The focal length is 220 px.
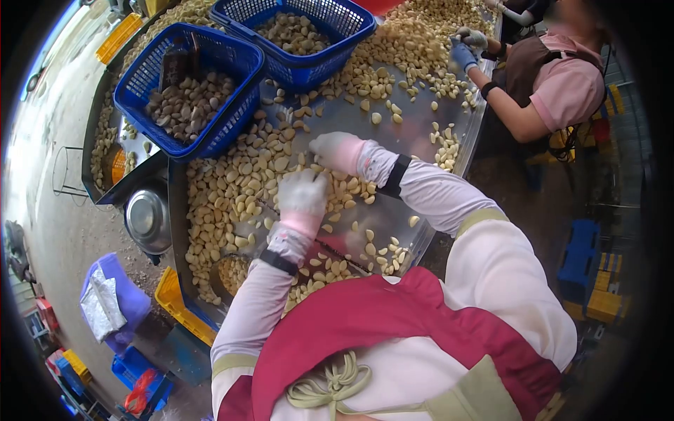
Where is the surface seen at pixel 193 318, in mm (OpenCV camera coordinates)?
(-500, 403, 590)

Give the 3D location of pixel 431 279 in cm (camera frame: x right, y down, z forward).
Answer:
(11.8, 8.3, 22.2)

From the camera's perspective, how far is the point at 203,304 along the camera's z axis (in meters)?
0.42

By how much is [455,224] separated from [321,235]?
0.37 m

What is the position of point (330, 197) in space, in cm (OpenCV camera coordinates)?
(0.0, -2.2, 45.4)

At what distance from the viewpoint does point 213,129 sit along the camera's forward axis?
27.2 cm

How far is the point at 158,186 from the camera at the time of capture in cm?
41.0

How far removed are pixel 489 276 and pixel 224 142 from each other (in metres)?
0.48

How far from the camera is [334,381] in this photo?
0.13 m

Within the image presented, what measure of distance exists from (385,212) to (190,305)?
57.6 cm

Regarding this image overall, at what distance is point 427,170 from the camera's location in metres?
0.32

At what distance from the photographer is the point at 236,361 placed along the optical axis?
8.46 inches

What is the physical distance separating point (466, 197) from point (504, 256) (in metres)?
0.11

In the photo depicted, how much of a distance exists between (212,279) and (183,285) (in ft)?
0.34

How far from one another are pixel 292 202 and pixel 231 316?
213mm

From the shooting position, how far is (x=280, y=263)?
0.33 meters

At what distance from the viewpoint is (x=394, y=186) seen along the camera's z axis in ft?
1.13

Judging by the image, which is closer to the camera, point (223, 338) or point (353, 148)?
point (223, 338)

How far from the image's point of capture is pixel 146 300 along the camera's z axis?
913mm
